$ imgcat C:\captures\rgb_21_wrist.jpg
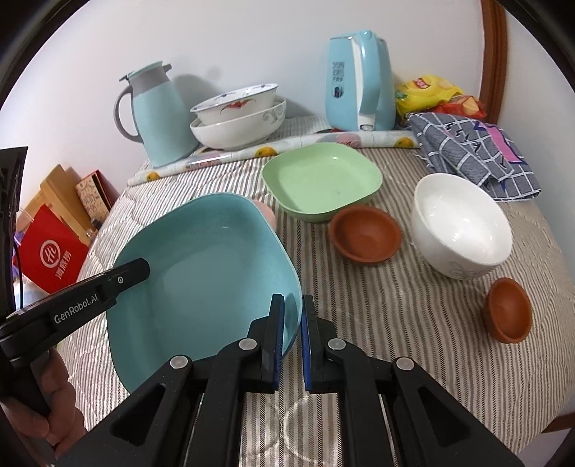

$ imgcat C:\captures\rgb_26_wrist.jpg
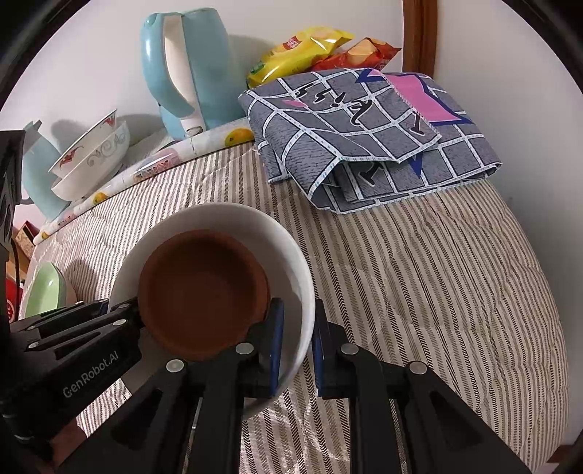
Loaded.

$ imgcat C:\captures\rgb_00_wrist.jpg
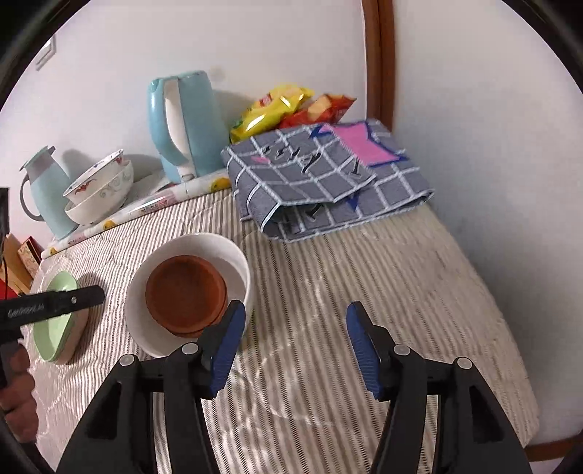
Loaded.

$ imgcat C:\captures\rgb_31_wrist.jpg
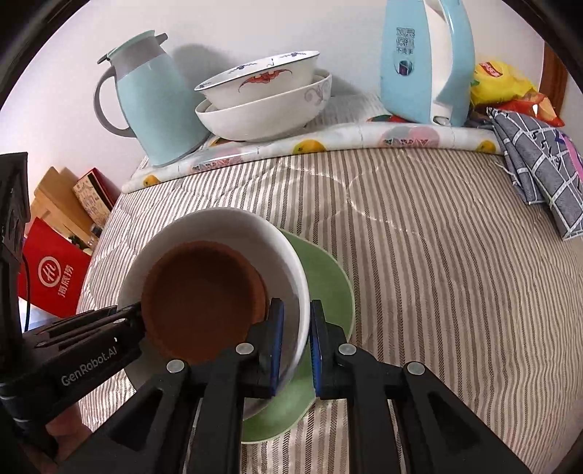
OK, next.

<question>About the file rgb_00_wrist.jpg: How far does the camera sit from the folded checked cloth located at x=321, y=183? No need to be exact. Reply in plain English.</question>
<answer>The depth of the folded checked cloth located at x=321, y=183 is 28 cm.</answer>
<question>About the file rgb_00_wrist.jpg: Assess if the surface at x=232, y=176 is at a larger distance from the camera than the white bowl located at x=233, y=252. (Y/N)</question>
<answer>Y</answer>
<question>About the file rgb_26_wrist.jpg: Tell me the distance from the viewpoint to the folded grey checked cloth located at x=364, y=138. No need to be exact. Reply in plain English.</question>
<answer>The depth of the folded grey checked cloth located at x=364, y=138 is 18 cm.</answer>
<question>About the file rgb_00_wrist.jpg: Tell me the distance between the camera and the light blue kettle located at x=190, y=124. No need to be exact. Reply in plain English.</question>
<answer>The light blue kettle located at x=190, y=124 is at a depth of 29 cm.</answer>
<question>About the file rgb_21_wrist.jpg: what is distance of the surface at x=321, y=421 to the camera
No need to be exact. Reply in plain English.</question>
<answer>The surface at x=321, y=421 is at a depth of 13 cm.</answer>
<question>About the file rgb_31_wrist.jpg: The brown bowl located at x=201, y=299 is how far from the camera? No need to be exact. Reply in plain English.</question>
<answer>The brown bowl located at x=201, y=299 sits 12 cm from the camera.</answer>
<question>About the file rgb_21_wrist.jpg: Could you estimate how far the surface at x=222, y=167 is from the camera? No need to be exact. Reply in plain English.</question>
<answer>The z-distance from the camera to the surface at x=222, y=167 is 37 cm.</answer>
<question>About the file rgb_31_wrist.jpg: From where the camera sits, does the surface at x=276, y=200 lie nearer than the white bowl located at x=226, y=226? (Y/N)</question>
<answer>N</answer>
